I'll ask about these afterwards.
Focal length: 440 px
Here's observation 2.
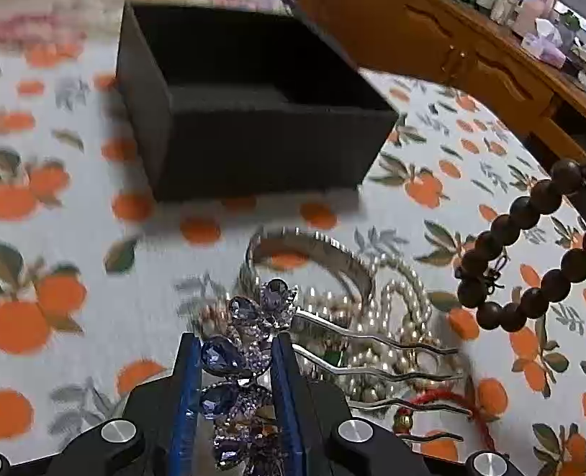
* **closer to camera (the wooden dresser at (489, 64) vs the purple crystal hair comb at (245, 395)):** the purple crystal hair comb
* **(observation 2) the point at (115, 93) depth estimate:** 25.7cm
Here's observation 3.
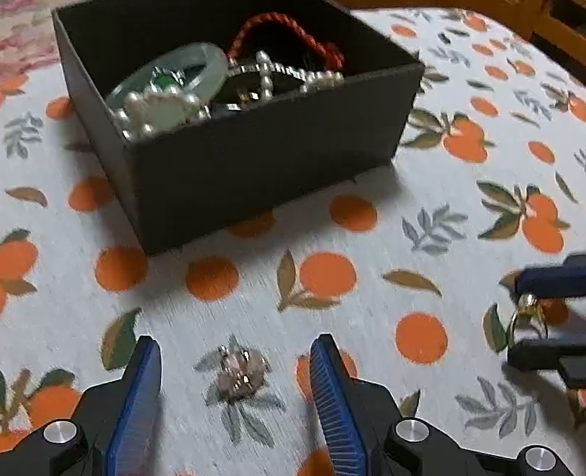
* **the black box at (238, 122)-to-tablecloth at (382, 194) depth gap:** 6.5cm
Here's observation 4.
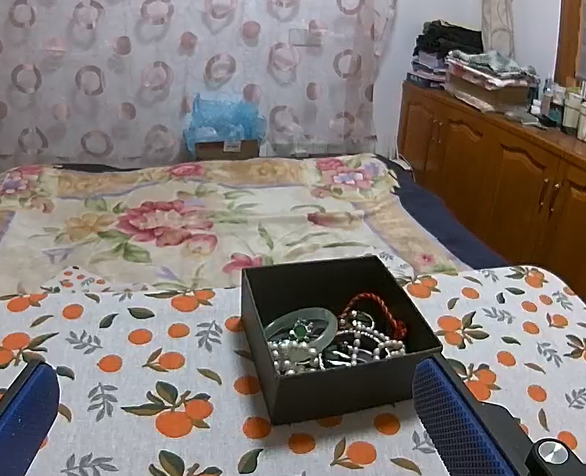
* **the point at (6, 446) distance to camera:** 7.1cm
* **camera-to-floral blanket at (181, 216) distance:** 121.0cm
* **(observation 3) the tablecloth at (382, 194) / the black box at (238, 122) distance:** 8.9cm
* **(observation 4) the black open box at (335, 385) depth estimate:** 29.4cm
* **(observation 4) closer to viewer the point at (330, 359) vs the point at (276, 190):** the point at (330, 359)
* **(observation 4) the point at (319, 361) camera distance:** 32.5cm
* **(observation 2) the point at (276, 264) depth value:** 21.0cm
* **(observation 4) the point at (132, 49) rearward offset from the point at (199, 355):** 149.1cm
